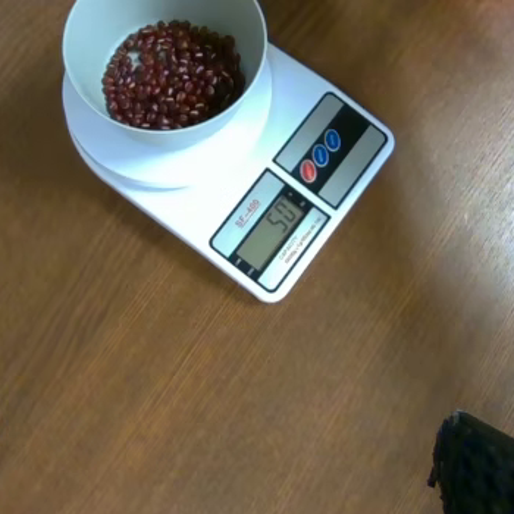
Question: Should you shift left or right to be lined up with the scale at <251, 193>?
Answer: right

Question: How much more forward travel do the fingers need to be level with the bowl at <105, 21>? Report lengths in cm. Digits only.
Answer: 27.3

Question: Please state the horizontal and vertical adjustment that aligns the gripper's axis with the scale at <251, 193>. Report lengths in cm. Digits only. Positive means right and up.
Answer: (2.1, -2.7)

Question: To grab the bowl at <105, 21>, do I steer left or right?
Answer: left

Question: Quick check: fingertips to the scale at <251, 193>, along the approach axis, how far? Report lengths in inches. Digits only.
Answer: 9.6

